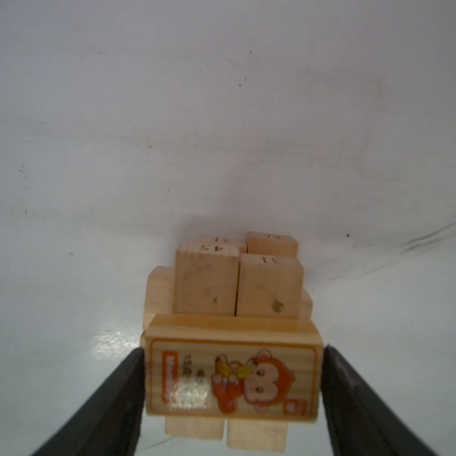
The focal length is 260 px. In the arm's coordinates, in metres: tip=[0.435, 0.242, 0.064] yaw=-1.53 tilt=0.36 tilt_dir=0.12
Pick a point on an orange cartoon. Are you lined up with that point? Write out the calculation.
Orange cartoon: pixel (232, 379)
Spot straight below the gripper: (230, 362)
Gap right in the image: about 0.001 m
Gap up in the image: about 0.000 m
Image right, in the arm's axes = (cos(yaw), sin(yaw)) = (cos(-1.53), sin(-1.53)) = (0.041, -0.999)
Image up, in the arm's axes = (-sin(yaw), cos(yaw)) = (0.999, 0.041)
Move = gap right * image right + gap up * image up = 0.001 * (0.041, -0.999) + 0.000 * (0.999, 0.041) = (0.000, -0.001) m
New position = tip + move = (0.435, 0.242) + (0.000, -0.001) = (0.435, 0.241) m
Distance to move = sqrt(0.000^2 + (-0.001)^2) = 0.001 m
Lined up (within 0.02 m)? 0.001 < 0.02, so yes
